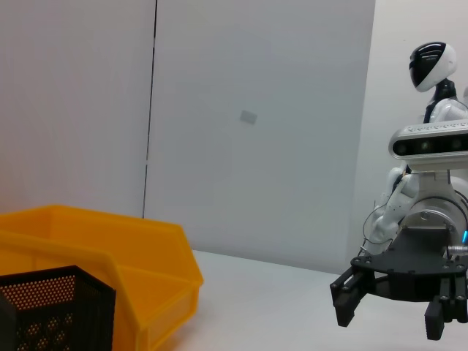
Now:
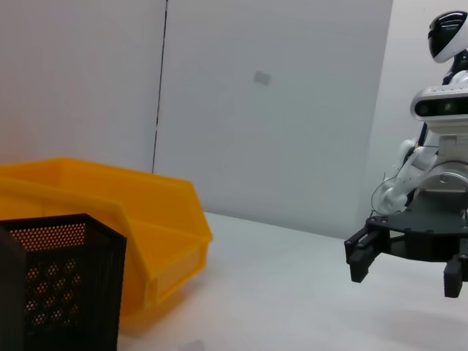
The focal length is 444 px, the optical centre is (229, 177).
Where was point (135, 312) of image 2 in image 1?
out of view
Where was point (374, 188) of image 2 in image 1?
[365, 217]
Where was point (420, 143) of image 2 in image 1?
[407, 171]
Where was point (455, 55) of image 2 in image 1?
[436, 84]
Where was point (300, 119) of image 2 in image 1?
[287, 156]
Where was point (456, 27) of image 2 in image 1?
[436, 57]
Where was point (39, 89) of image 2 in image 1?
[29, 140]
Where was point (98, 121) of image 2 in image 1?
[88, 166]
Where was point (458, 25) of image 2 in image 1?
[437, 56]
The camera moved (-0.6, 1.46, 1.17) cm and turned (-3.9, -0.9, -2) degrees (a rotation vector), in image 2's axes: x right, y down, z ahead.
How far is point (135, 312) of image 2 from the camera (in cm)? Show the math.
Same point in image 1: out of view, so can't triangulate
Depth ≈ 39.6 cm
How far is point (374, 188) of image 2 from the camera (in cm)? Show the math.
Same point in image 1: (365, 217)
Lens distortion: small
With the camera's turn undone = (365, 217) rotated by (3.9, 0.9, 2) degrees = (371, 192)
Shift in y = 192 − 188 = 4 px, too small to triangulate
Depth ≈ 245.1 cm
